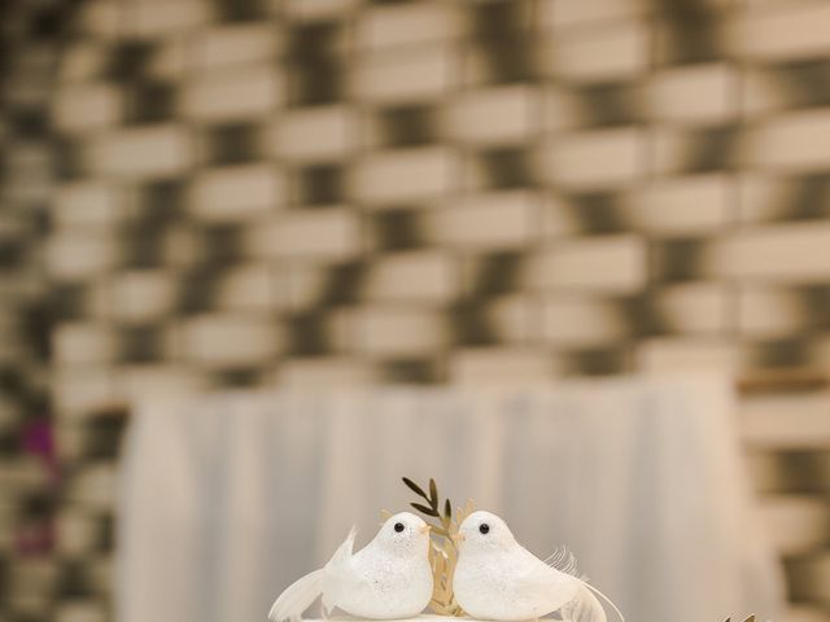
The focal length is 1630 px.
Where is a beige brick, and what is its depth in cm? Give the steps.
Position in the image: (590, 264)
Endpoints: (528, 270), (645, 261)
Span in the image = √((645 − 528)² + (270 − 261)²) = 117 px
Physical span ≈ 20.0 cm
Distance from the camera = focal length × physical span ÷ span in the image = 1630 × 20.0 ÷ 117 = 278.6 cm
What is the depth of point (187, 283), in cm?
311.6
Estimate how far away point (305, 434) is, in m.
2.818
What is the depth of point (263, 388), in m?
3.031
